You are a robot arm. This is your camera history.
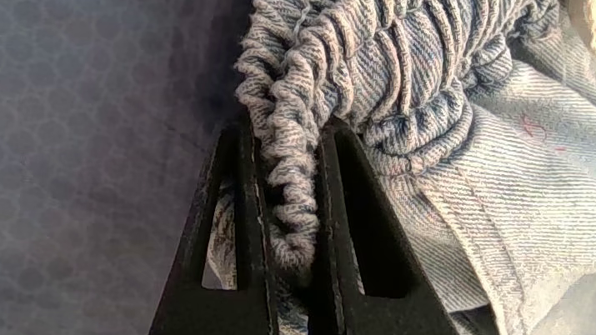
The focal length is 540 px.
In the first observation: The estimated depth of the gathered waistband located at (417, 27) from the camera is 13.4 cm.
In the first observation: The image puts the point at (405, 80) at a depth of 13.6 cm.
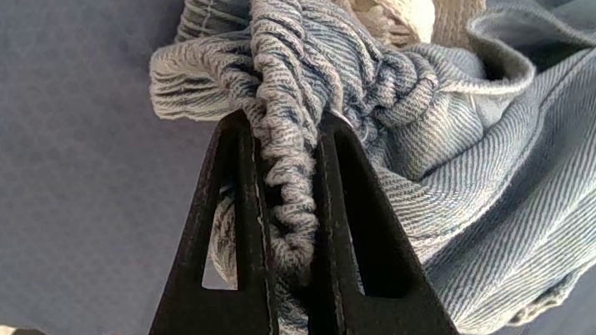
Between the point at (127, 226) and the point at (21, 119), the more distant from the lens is the point at (127, 226).
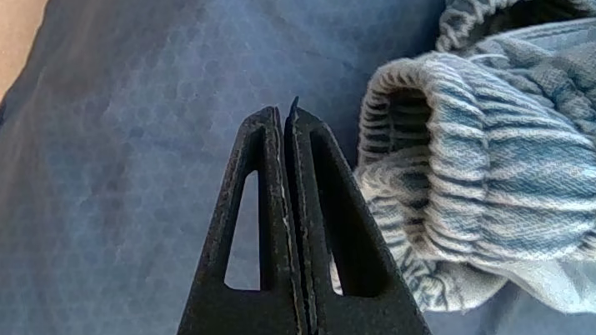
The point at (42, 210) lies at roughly 21.7 cm from the camera.
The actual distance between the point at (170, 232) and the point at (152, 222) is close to 0.8 cm.
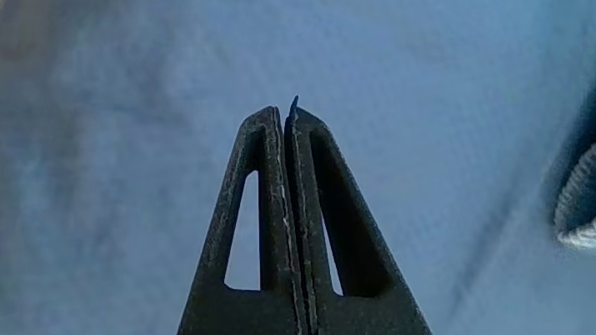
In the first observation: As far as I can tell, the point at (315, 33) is 12.0 cm from the camera.
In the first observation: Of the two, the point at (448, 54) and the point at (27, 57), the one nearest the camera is the point at (27, 57).
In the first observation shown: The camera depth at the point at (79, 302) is 13.8 cm.
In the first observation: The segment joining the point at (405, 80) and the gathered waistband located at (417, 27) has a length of 1.3 cm.
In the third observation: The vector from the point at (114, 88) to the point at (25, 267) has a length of 8.4 cm.
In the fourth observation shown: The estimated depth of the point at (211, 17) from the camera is 20.9 cm.
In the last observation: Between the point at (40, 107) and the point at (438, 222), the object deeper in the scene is the point at (438, 222).
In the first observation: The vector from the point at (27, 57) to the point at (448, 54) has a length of 10.4 cm.
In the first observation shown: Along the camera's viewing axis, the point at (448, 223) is 15.4 cm out.
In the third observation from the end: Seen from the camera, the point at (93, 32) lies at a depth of 21.3 cm.
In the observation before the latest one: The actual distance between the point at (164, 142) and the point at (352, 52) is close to 9.1 cm.
